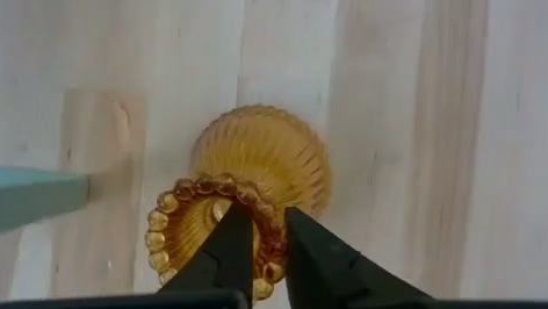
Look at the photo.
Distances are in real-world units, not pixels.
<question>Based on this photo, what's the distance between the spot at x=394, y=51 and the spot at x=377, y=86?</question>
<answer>1.5 cm</answer>
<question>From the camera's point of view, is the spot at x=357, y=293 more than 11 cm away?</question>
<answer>No</answer>
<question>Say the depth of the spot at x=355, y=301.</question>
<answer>5.8 cm</answer>
